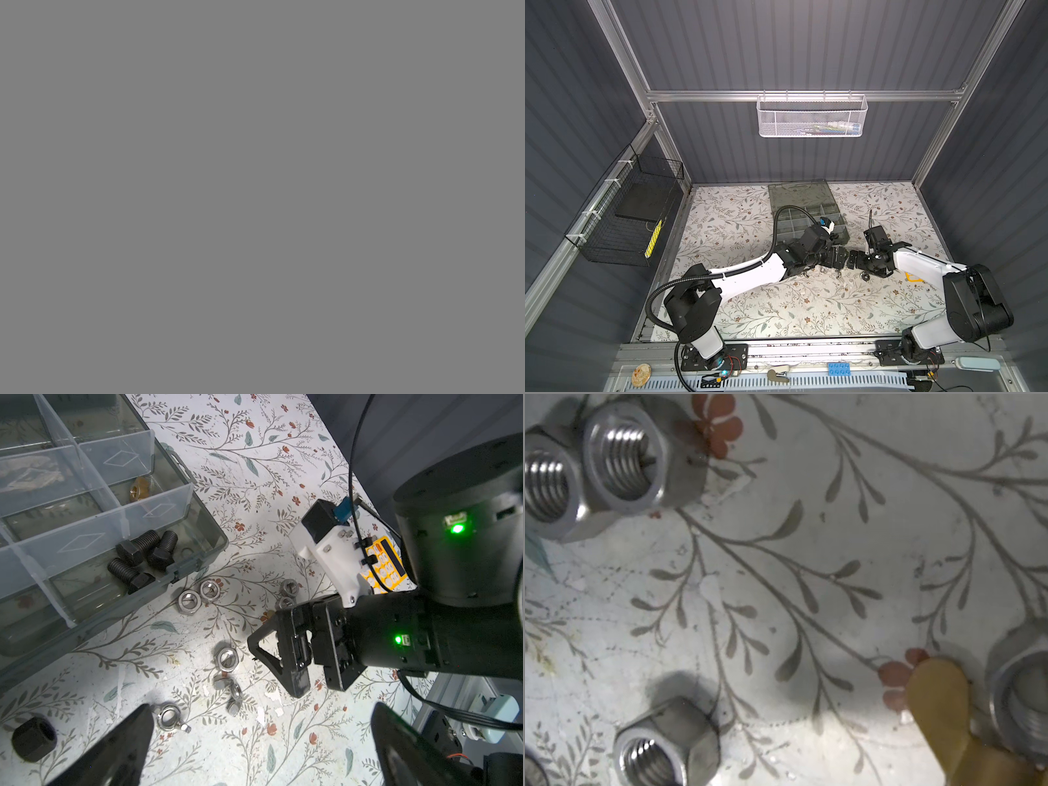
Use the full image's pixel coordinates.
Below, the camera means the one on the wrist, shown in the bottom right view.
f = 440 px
1. Is the separation between point (1038, 584) and the camera under 5 cm? Answer yes or no.
no
2. Point (712, 485) vs the brass wing nut located at (1016, 773): how much deeper into the scene is the first?
3.3 cm
3. how far apart point (980, 537) and point (620, 508)
8.1 cm
4. Which is closer to the camera if you compare point (747, 569) and point (935, 577)?
point (935, 577)
5. If you stretched a string from point (747, 569) straight to point (1038, 584), how long would it be?
6.9 cm
6. Tell me how far into the scene point (980, 537) sits, measured from the camera.
8.4 cm
